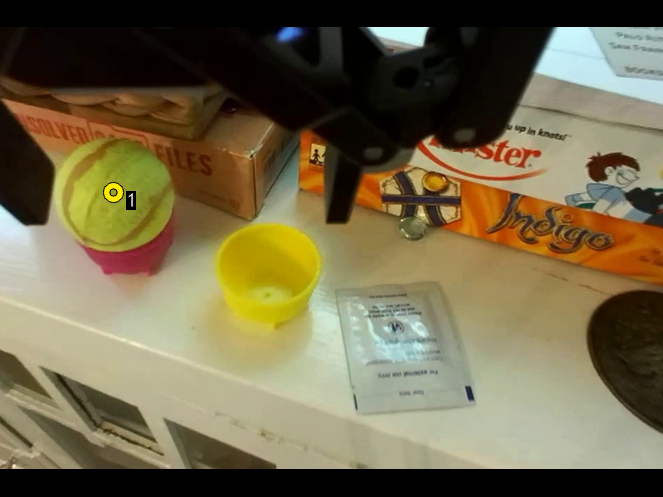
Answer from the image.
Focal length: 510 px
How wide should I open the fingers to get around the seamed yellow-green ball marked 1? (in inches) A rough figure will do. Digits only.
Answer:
2
